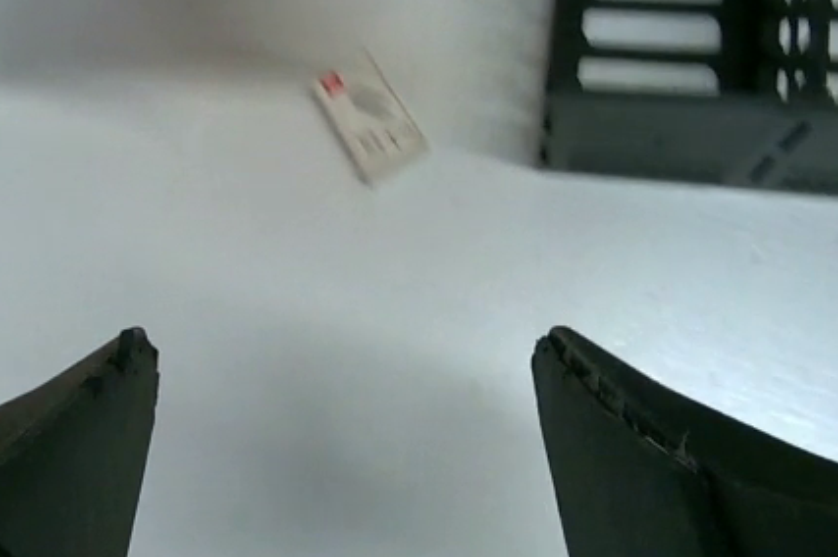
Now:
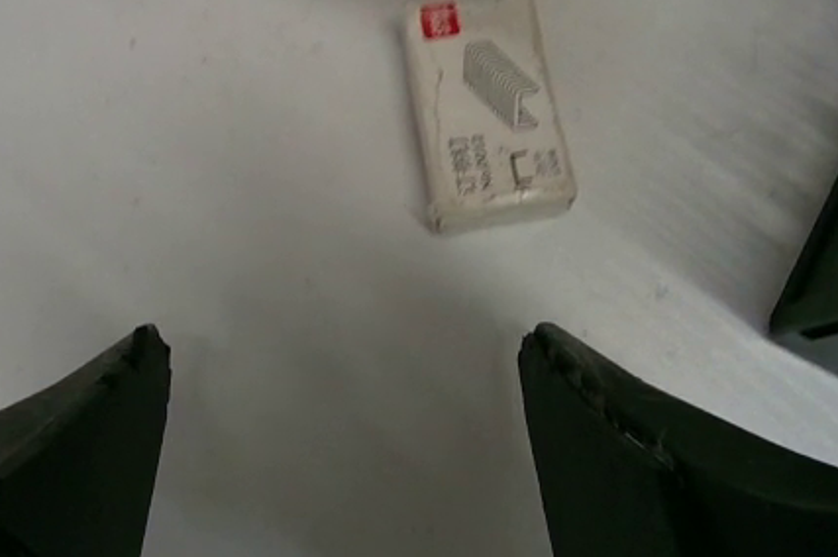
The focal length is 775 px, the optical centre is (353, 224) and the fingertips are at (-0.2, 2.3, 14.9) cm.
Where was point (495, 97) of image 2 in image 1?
[370, 108]
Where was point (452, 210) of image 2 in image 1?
[370, 168]
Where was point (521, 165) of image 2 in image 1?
[395, 136]
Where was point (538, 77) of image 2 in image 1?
[387, 91]
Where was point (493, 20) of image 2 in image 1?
[356, 72]
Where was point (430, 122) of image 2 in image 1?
[344, 131]
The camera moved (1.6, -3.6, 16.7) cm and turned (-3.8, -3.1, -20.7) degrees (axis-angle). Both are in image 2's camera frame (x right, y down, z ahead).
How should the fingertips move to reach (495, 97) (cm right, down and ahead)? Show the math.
Same point in image 1: (370, 108)
Lens distortion: small
With the camera's turn undone = (370, 108) rotated by (3.8, 3.1, 20.7) degrees = (461, 77)
Disparity in x = 461 - 495 = -34 px
Pixels from centre = 461 - 353 = 108 px
Depth = (focal length * move right - pixels from centre * move ahead) / disparity = (775 * 1.6 - 108 * 16.7) / (-34) = (1240 - 1803.6) / (-34) = -563.6 / (-34) = 16.6 cm
Right of the camera = (x - centre x) * depth / focal length = (495 - 353) * 16.6 / 775 = 3.0 cm
Down from the camera = (y - centre y) * depth / focal length = (97 - 224) * 16.6 / 775 = -2.7 cm
Offset = (right, down, depth) - fingertips = (3.0, -2.7, 16.6) - (-0.2, 2.3, 14.9) = (3.2, -5.0, 1.7) cm
If I closed now, would that point be between the fingertips? no
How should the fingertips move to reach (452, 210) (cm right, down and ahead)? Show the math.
Same point in image 1: (370, 168)
Lens distortion: small
With the camera's turn undone = (370, 168) rotated by (3.8, 3.1, 20.7) degrees = (440, 134)
Disparity in y = 134 - 210 = -76 px
Pixels from centre = 134 - 224 = -90 px
Depth = (focal length * move down - pixels from centre * move ahead) / disparity = (775 * (-3.6) - (-90) * 16.7) / (-76) = (-2790 - (-1503)) / (-76) = -1287 / (-76) = 16.9 cm
Right of the camera = (x - centre x) * depth / focal length = (452 - 353) * 16.9 / 775 = 2.2 cm
Down from the camera = (y - centre y) * depth / focal length = (210 - 224) * 16.9 / 775 = -0.3 cm
Offset = (right, down, depth) - fingertips = (2.2, -0.3, 16.9) - (-0.2, 2.3, 14.9) = (2.4, -2.6, 2.0) cm
If I closed now, would that point be between the fingertips? no
